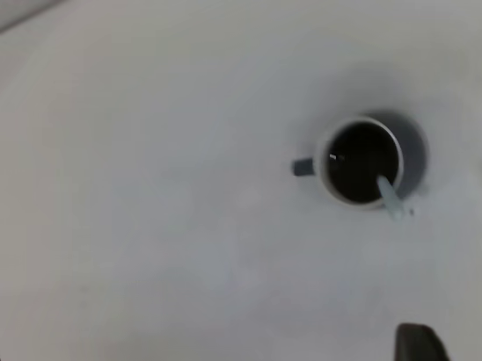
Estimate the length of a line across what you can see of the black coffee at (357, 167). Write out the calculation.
Real span ≈ 6.9 cm
Opposite edges: (338, 190), (387, 133)
Span in pixels = √((387 - 338)² + (190 - 133)²) = 75 px
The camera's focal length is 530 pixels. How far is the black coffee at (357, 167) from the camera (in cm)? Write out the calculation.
Depth = focal length · real span / span in pixels = 530 · 6.9 / 75 = 48.8 cm
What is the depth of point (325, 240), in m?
0.58
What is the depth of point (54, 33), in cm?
68.3
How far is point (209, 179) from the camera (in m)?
0.63
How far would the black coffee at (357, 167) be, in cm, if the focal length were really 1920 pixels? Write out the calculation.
Depth = focal length · real span / span in pixels = 1920 · 6.9 / 75 = 176.6 cm
